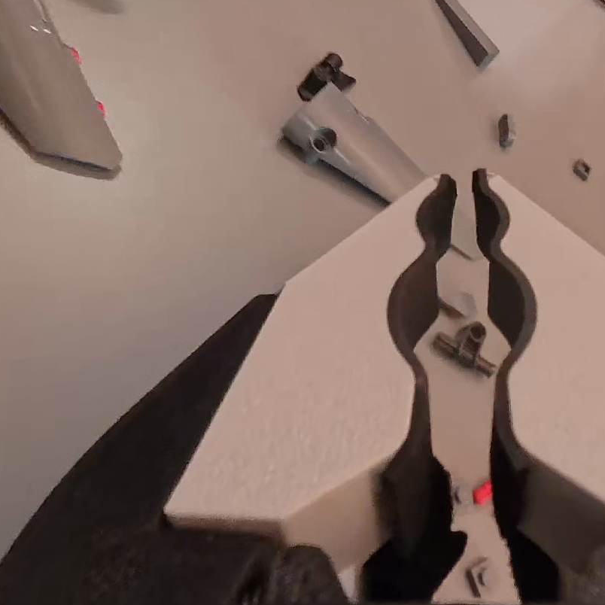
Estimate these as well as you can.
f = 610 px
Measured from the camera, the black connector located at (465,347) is 7.9 inches away.
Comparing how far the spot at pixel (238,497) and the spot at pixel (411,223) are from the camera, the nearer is the spot at pixel (238,497).
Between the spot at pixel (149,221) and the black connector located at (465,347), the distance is 4.1 inches.
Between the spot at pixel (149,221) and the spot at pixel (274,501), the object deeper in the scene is the spot at pixel (149,221).
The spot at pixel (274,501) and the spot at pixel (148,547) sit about 0.5 inches from each other.
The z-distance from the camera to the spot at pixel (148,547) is 2.8 inches.
